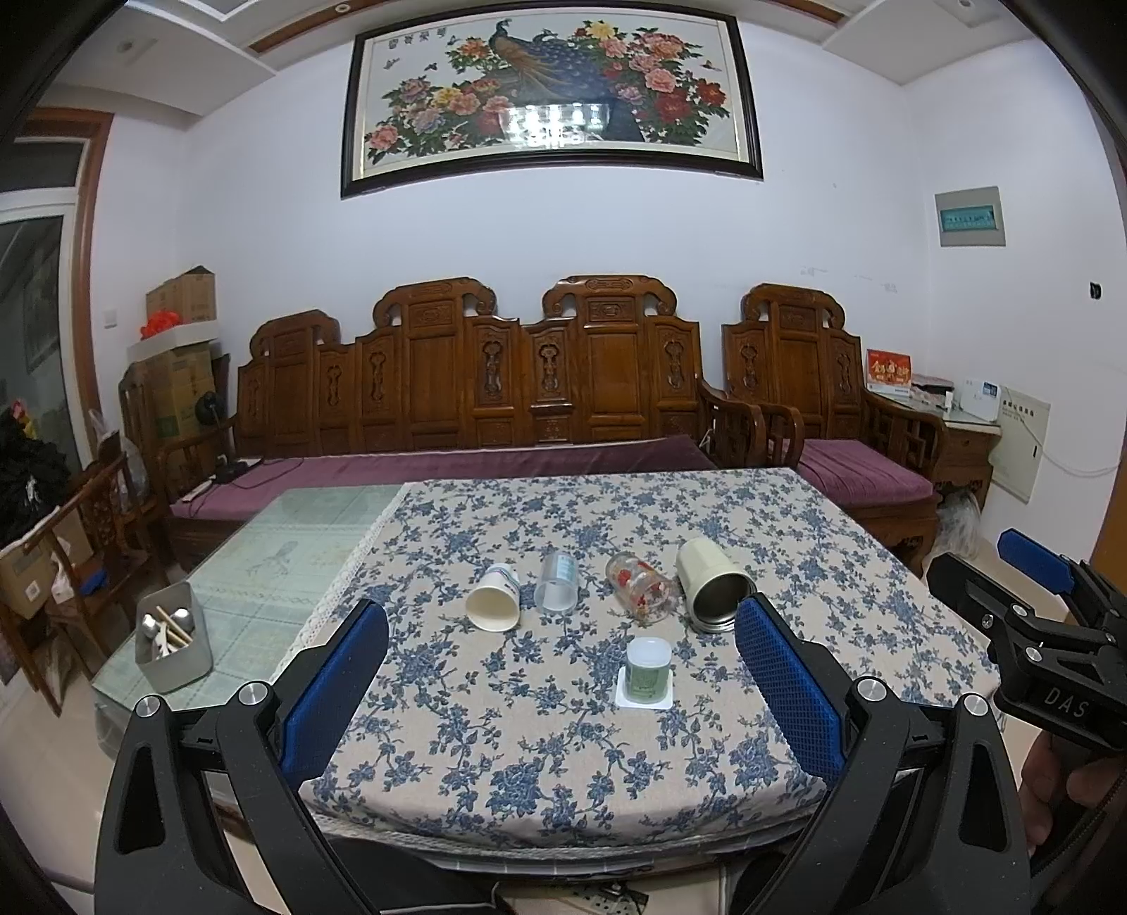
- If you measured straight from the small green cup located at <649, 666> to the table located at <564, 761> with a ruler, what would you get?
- The estimated distance from the table to the small green cup located at <649, 666> is 128 mm.
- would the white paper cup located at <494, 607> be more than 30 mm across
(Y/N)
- Y.
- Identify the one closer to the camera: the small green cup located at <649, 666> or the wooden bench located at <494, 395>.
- Between the small green cup located at <649, 666> and the wooden bench, the one closer to the camera is the small green cup.
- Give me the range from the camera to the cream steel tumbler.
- The cream steel tumbler has a depth from the camera of 529 mm.
